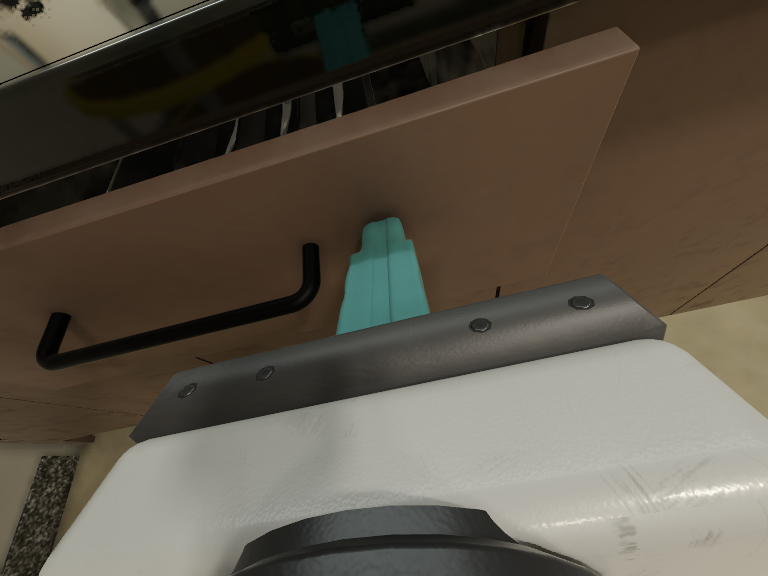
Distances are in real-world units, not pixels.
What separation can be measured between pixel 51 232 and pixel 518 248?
263 mm

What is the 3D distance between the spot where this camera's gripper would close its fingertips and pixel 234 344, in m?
0.196

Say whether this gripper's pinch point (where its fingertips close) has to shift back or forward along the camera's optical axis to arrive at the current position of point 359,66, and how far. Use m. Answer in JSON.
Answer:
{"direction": "back", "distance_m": 0.048}

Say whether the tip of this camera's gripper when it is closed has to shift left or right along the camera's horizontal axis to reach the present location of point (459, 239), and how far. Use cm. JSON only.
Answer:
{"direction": "right", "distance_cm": 4.7}

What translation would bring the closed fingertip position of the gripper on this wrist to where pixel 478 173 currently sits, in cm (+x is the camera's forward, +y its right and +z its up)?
(-2.5, 4.6, 2.9)

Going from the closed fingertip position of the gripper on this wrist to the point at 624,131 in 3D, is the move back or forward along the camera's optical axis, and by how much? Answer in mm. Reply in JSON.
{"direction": "forward", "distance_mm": 73}

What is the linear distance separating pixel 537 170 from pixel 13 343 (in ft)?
1.233

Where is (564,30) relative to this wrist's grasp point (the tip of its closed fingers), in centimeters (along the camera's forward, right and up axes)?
(0.4, 10.5, 12.4)

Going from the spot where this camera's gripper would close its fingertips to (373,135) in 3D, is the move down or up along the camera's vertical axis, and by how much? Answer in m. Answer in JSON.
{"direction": "up", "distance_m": 0.035}

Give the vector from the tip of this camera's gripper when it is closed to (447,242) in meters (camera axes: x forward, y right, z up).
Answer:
(0.021, 0.040, 0.001)

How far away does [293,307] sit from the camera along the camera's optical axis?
0.170m

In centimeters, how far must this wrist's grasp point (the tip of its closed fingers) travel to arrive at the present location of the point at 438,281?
7.9

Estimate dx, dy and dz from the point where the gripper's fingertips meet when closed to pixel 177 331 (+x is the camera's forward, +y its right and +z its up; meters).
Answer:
(-0.005, -0.117, -0.052)

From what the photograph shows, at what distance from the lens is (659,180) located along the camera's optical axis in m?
0.314

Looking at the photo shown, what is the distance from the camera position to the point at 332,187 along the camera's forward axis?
0.153 meters

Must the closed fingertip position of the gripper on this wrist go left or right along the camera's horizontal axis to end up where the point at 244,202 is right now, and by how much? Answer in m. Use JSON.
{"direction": "left", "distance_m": 0.068}

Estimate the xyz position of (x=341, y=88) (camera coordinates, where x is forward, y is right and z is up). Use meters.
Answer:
(0.394, -0.053, 0.247)

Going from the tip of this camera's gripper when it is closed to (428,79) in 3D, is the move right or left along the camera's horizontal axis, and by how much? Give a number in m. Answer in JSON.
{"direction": "right", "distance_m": 0.050}

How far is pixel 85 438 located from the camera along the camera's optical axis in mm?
1001

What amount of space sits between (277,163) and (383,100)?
0.292 metres
